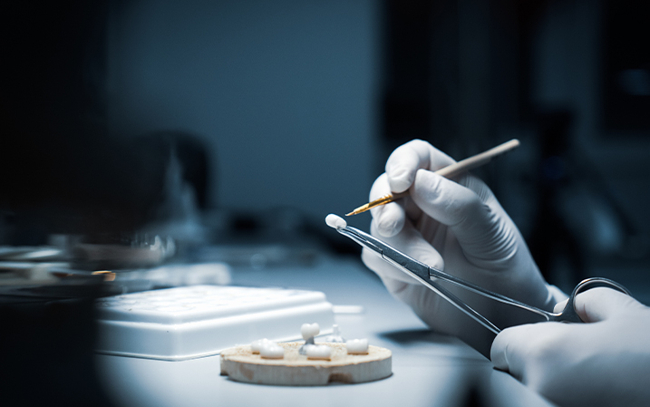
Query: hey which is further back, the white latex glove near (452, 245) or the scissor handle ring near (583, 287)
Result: The white latex glove lies farther out.
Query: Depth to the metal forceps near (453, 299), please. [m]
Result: It's about 0.41 m away.
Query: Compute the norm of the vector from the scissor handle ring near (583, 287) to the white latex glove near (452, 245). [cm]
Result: I get 10 cm.
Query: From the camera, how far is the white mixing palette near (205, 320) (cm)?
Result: Close to 41 cm.
